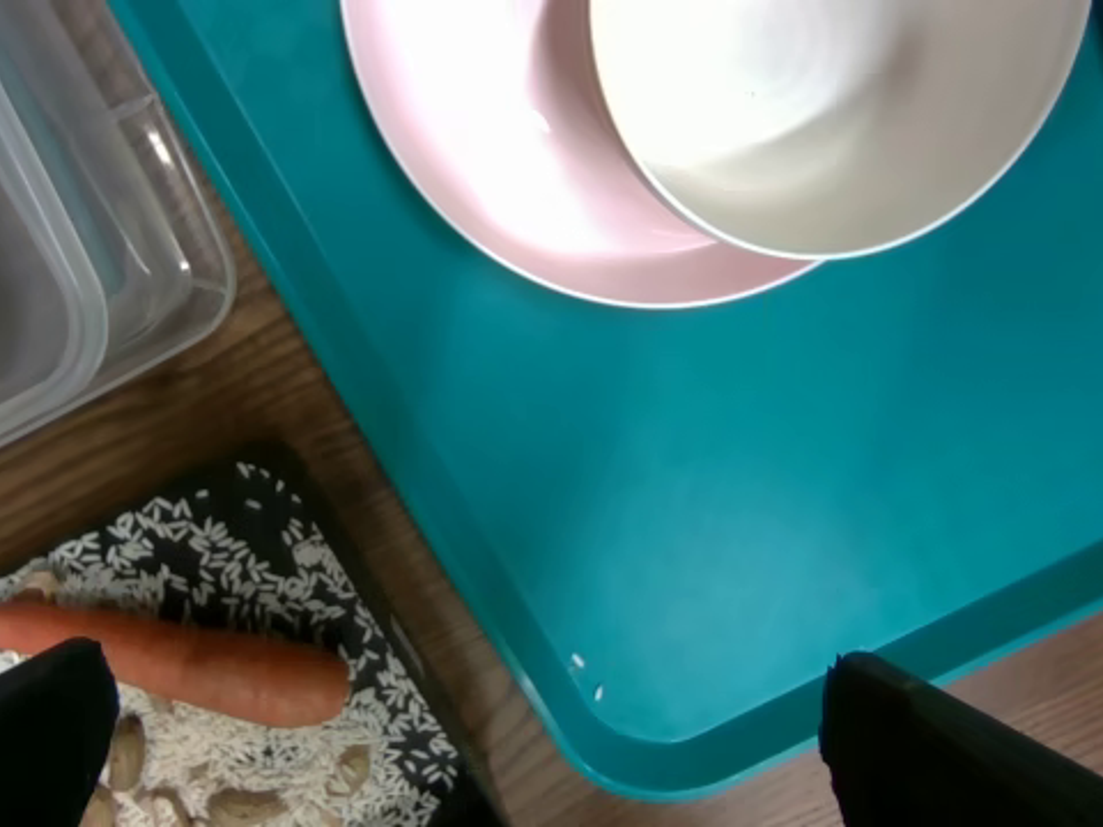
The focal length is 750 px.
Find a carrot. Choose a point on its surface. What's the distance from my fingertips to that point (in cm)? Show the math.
Where the fingertips would meet: pixel (464, 679), depth ≈ 9.5 cm
Carrot: pixel (276, 685), depth ≈ 24.5 cm
Forward = object depth - fingertip depth = 24.5 - 9.5 = 15.0 cm
Right of the fingertips ≈ -6.3 cm
Down from the fingertips ≈ 5.5 cm
Total distance = sqrt(forward^2 + right^2 + down^2) = sqrt(15.0^2 + (-6.3)^2 + 5.5^2) = 17.2 cm
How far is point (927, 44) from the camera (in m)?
0.22
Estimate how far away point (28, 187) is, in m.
0.23
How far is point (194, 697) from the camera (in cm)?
24.6
